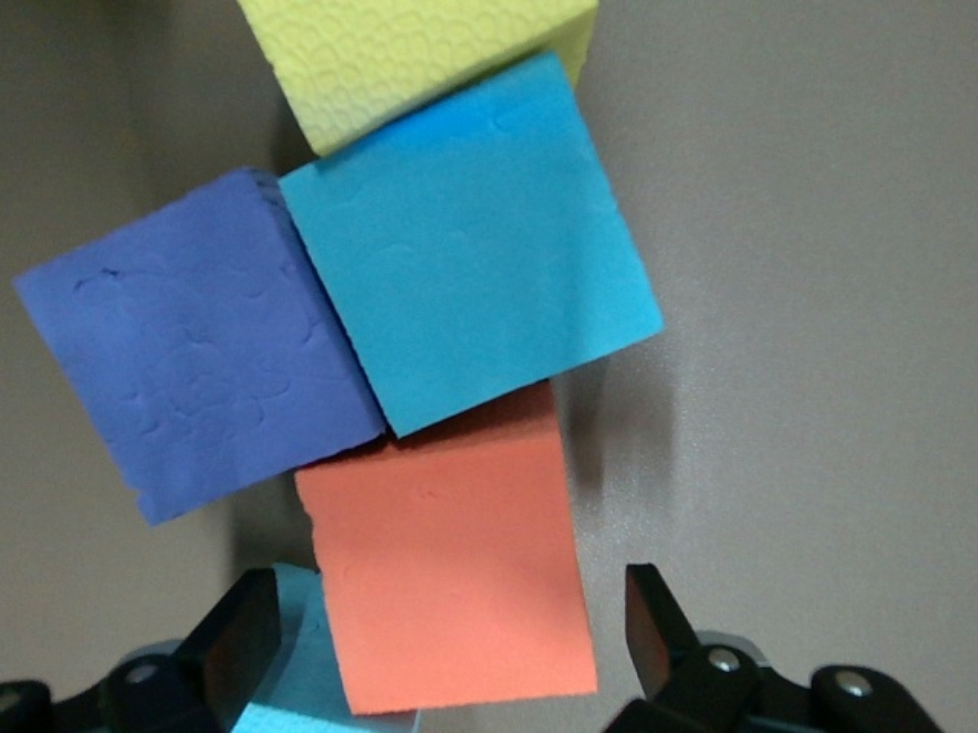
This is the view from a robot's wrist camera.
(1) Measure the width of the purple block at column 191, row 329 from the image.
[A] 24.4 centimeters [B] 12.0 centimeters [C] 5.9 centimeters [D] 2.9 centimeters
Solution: C
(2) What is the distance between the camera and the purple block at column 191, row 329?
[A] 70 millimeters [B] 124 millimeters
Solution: B
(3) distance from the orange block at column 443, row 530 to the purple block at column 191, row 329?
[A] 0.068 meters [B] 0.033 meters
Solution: A
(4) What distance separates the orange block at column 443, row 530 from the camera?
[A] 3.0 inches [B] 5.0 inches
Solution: B
